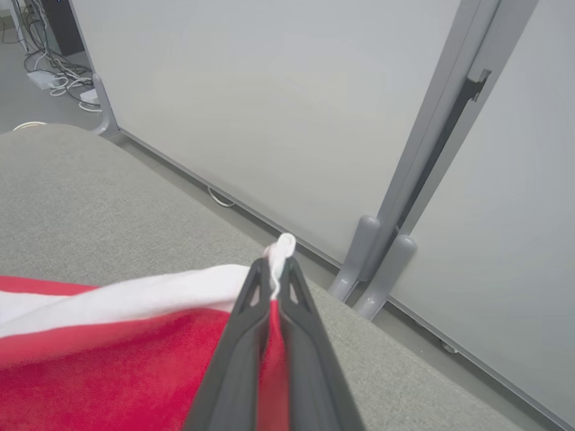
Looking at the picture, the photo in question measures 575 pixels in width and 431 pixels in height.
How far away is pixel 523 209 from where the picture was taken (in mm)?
412

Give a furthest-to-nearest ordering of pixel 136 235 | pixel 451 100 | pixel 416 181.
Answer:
pixel 416 181, pixel 451 100, pixel 136 235

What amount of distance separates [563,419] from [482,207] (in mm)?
406

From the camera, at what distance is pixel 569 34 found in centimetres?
31.2

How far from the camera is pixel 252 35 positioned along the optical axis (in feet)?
1.660

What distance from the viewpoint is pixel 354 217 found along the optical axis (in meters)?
0.595

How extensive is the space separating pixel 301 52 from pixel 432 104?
0.732ft

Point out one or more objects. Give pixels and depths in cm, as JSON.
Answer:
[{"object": "grey partition panel", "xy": [256, 117], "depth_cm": 60.3}]

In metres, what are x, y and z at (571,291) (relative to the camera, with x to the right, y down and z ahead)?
(0.386, 0.104, 0.414)

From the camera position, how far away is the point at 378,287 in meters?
0.556

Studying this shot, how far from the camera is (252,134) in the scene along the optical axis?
0.626m

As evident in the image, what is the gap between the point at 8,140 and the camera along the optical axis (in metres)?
0.443

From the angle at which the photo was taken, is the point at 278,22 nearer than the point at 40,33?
Yes

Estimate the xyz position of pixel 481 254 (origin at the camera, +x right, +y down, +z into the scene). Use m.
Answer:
(0.299, 0.061, 0.478)

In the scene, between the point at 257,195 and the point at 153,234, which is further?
the point at 257,195

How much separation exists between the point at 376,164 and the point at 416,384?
14.28 inches

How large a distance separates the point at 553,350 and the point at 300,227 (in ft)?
1.552

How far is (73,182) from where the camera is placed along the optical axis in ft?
1.218
